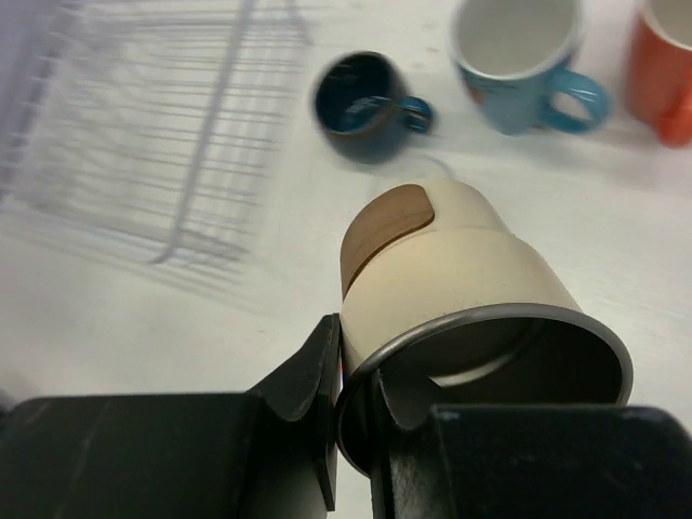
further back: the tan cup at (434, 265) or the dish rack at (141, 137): dish rack
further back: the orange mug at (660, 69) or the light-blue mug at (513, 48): light-blue mug
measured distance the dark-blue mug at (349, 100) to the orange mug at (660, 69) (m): 0.229
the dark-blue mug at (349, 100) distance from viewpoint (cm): 37.9
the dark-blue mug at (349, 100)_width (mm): 77
